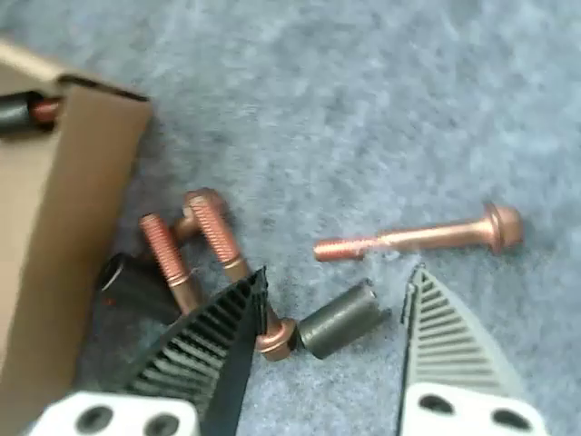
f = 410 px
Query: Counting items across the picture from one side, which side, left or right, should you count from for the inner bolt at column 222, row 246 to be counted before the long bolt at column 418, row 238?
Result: left
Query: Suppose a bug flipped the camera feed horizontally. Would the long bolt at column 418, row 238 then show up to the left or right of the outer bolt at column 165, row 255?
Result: left
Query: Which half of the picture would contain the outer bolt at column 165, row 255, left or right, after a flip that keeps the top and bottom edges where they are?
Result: right
